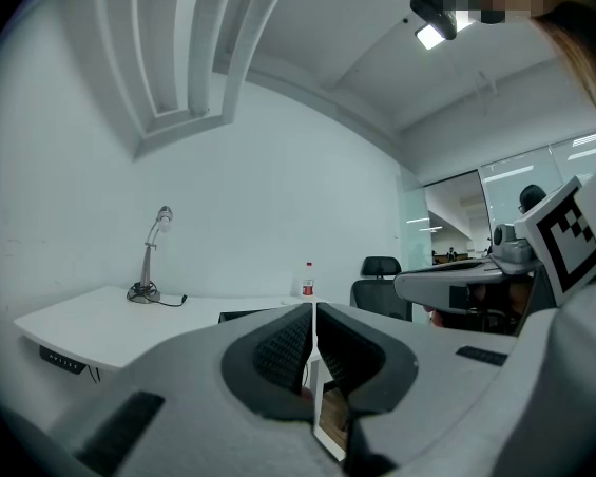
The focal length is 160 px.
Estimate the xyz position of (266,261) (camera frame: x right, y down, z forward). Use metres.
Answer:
(-0.193, 0.139, 0.966)

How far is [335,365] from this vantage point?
0.08m

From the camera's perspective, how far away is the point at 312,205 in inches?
45.20

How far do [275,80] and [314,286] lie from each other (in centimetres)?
204.6

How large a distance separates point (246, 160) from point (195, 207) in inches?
16.85

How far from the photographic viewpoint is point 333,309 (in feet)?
0.31

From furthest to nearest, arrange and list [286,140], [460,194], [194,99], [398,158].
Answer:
1. [460,194]
2. [398,158]
3. [286,140]
4. [194,99]

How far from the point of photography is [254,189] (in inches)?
37.91

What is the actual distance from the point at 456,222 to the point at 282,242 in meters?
5.54

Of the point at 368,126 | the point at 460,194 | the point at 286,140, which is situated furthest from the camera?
the point at 460,194

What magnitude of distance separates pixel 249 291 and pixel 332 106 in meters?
2.18

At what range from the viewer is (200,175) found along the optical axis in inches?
32.45

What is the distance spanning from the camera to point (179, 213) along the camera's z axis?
769mm

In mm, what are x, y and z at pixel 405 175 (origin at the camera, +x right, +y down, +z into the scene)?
(1549, -899, 1896)

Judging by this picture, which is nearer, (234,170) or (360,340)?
(360,340)

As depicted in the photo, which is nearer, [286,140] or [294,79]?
[286,140]

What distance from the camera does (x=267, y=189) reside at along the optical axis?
100.1 cm

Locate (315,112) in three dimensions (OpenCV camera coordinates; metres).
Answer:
(0.152, -1.213, 1.262)

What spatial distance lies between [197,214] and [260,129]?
74.0 centimetres

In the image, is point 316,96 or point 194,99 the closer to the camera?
point 194,99

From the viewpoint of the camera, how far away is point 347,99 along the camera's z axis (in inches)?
67.23

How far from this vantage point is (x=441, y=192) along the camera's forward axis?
300.8cm

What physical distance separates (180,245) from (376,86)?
116.95 inches
